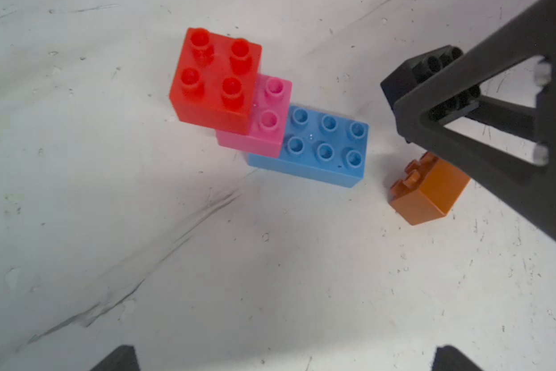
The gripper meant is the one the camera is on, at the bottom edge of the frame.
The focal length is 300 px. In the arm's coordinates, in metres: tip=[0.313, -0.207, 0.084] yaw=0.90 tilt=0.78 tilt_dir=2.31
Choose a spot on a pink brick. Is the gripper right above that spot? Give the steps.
Pink brick: pixel (261, 142)
Going straight down, the gripper lands at: (269, 335)
Offset right in the image ≈ -0.010 m
Offset up in the image ≈ 0.082 m
Image right, in the arm's axes = (cos(yaw), sin(yaw)) = (cos(0.90), sin(0.90)) = (0.622, 0.783)
Image up, in the arm's axes = (-sin(yaw), cos(yaw)) = (-0.783, 0.622)
Move = offset right × image right + offset up × image up = -0.010 × (0.622, 0.783) + 0.082 × (-0.783, 0.622) = (-0.070, 0.043) m
Goal = tip + move = (0.313, -0.207) + (-0.070, 0.043) = (0.243, -0.164) m
Distance to move = √((-0.070)² + 0.043²) = 0.082 m
Lined up (within 0.02 m)? 0.082 ≥ 0.02, so no
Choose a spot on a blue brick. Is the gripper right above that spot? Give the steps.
Blue brick: pixel (324, 145)
Going straight down, the gripper lands at: (269, 335)
Offset right in the image ≈ 0.025 m
Offset up in the image ≈ 0.090 m
Image right, in the arm's axes = (cos(yaw), sin(yaw)) = (cos(0.90), sin(0.90)) = (0.622, 0.783)
Image up, in the arm's axes = (-sin(yaw), cos(yaw)) = (-0.783, 0.622)
Move = offset right × image right + offset up × image up = 0.025 × (0.622, 0.783) + 0.090 × (-0.783, 0.622) = (-0.055, 0.076) m
Goal = tip + move = (0.313, -0.207) + (-0.055, 0.076) = (0.258, -0.131) m
Distance to move = √((-0.055)² + 0.076²) = 0.094 m
Lined up (within 0.02 m)? 0.094 ≥ 0.02, so no
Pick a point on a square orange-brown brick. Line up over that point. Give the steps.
Square orange-brown brick: pixel (425, 194)
Going straight down, the gripper lands at: (269, 335)
Offset right in the image ≈ 0.075 m
Offset up in the image ≈ 0.065 m
Image right, in the arm's axes = (cos(yaw), sin(yaw)) = (cos(0.90), sin(0.90)) = (0.622, 0.783)
Image up, in the arm's axes = (-sin(yaw), cos(yaw)) = (-0.783, 0.622)
Move = offset right × image right + offset up × image up = 0.075 × (0.622, 0.783) + 0.065 × (-0.783, 0.622) = (-0.004, 0.099) m
Goal = tip + move = (0.313, -0.207) + (-0.004, 0.099) = (0.309, -0.108) m
Distance to move = √((-0.004)² + 0.099²) = 0.099 m
Lined up already (within 0.02 m)? 0.099 ≥ 0.02, so no
